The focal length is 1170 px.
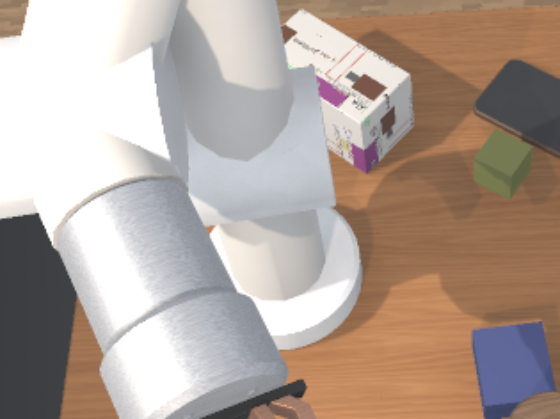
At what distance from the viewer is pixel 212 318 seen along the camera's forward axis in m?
0.562

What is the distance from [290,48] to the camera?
1.009 metres

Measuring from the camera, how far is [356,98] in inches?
38.21

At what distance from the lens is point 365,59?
3.254 feet

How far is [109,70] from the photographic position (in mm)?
613
